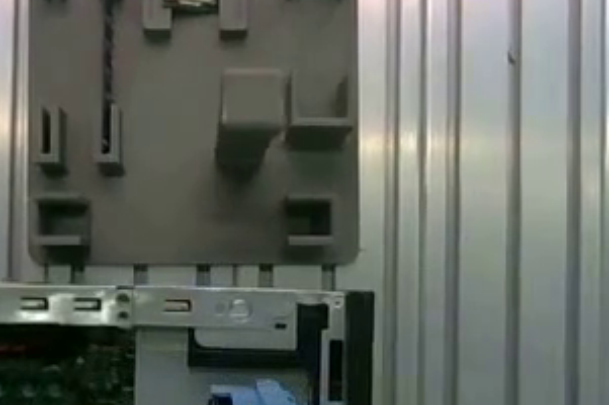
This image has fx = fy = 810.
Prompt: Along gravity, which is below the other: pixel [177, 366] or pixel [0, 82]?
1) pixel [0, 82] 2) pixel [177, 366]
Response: 1

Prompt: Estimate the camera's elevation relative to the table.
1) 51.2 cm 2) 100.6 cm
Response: 1

